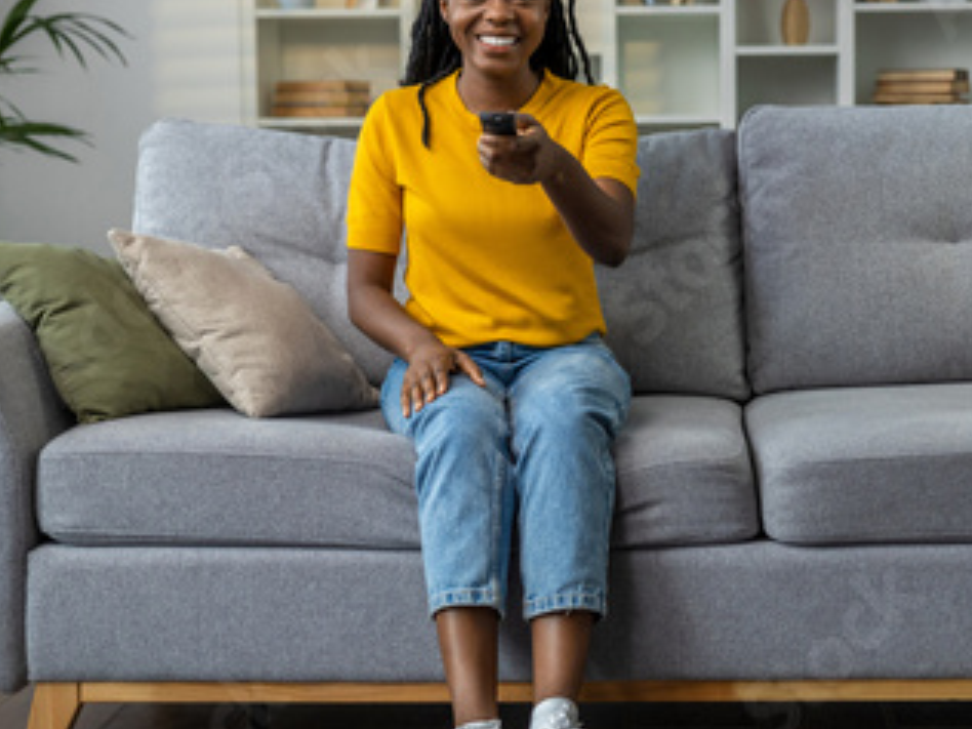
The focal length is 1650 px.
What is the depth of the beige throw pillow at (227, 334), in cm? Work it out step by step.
Edges: (108, 234), (374, 405)
True span: about 43.0 cm
Span in pixels = sqrt((374 - 108)^2 + (405 - 234)^2) = 316 px
Depth = focal length * true span / span in pixels = 1650 * 43.0 / 316 = 224.5 cm
